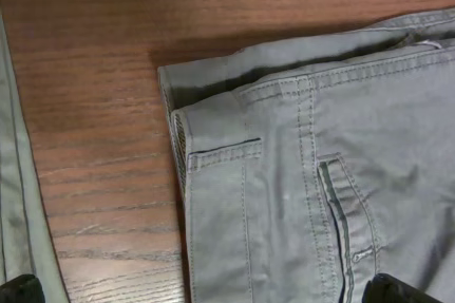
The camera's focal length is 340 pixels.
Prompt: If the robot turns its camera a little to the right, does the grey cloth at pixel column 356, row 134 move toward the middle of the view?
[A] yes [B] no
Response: [A]

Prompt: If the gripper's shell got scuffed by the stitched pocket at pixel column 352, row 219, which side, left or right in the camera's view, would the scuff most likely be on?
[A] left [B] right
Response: [B]

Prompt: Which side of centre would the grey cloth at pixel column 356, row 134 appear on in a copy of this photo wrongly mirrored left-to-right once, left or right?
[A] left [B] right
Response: [A]

